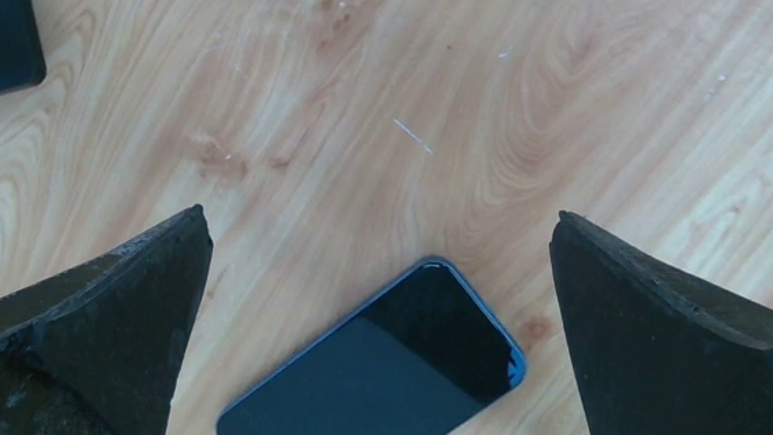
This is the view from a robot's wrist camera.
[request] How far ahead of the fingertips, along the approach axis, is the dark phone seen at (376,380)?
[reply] Roughly 1.1 centimetres.
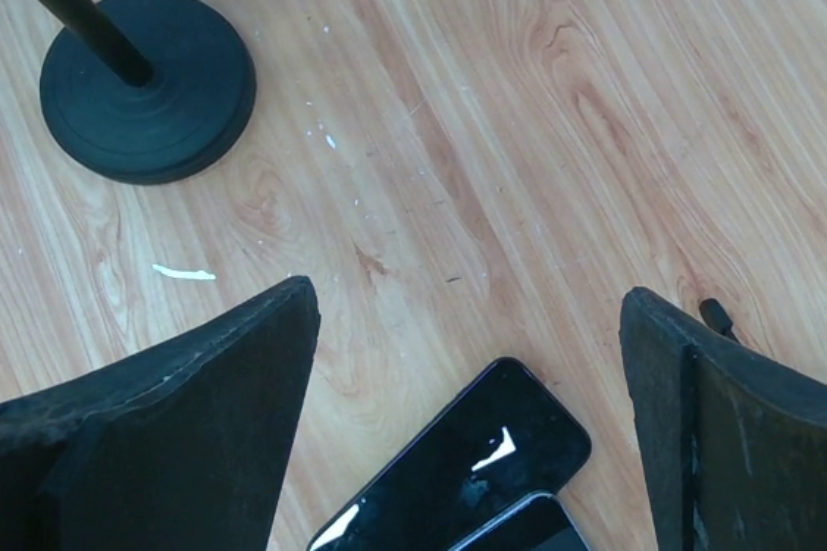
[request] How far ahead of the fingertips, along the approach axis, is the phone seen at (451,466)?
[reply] Roughly 2.8 centimetres.
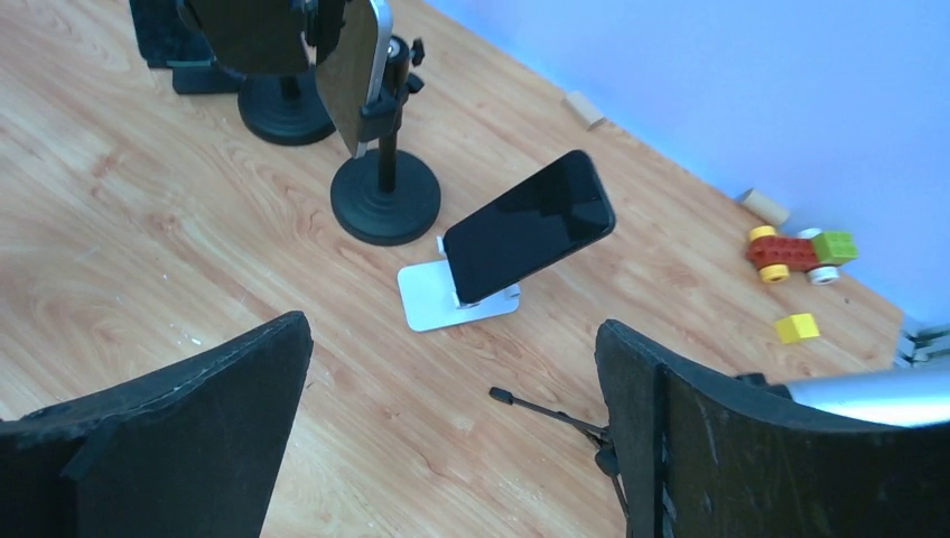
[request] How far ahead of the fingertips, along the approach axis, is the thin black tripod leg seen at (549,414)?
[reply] Roughly 8.3 centimetres.
